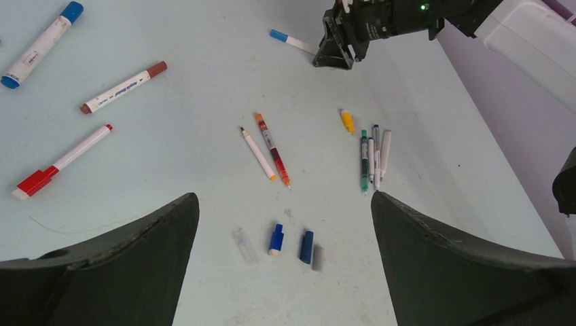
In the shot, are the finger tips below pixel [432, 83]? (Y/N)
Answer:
Y
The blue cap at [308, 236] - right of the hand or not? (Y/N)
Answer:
Y
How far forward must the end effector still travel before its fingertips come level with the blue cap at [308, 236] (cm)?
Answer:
9.0
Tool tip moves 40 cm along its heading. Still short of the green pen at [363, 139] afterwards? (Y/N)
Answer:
N
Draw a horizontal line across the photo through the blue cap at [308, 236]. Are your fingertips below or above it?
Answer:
above
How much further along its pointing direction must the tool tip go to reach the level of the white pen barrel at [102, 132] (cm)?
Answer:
15.8
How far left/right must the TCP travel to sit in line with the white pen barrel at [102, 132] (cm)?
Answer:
left by 21.1
